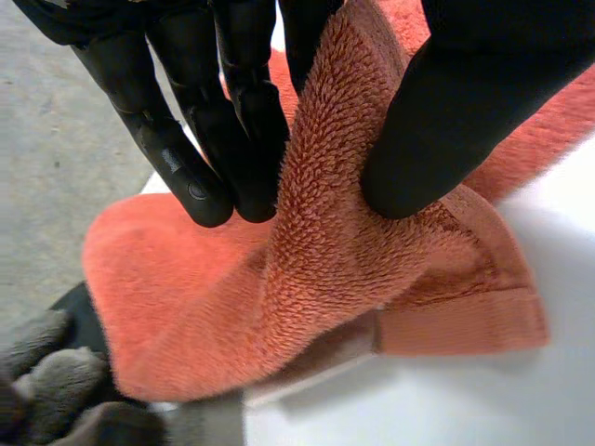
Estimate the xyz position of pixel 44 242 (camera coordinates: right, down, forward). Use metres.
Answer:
(-0.319, 0.021, 0.454)

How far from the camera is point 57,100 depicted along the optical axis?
1.404ft

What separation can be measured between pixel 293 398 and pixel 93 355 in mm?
114

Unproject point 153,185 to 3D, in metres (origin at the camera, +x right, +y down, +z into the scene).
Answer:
(-0.189, -0.053, 0.475)

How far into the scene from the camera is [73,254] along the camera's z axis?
47.5 cm

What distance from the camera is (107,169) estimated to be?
0.474m

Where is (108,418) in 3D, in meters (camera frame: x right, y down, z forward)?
(-0.085, 0.086, 0.161)

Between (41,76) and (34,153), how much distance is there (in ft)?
0.291

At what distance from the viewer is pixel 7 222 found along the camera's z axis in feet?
1.404

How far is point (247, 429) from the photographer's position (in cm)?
15.8

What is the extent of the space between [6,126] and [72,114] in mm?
67

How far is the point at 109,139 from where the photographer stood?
1.532ft

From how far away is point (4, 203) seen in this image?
16.61 inches

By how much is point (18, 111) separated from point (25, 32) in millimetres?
87

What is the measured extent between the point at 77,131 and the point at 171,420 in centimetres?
39.4

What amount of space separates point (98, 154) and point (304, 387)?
1.431ft

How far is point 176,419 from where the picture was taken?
18.9cm

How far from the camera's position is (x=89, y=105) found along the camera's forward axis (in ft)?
1.468
